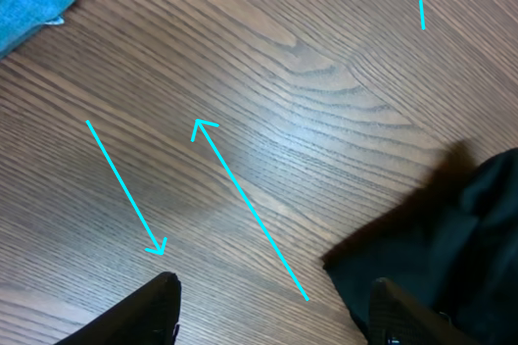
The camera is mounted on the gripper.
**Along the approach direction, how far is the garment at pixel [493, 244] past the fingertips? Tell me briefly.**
14 cm forward.

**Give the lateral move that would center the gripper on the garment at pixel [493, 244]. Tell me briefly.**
18 cm to the right, more or less.

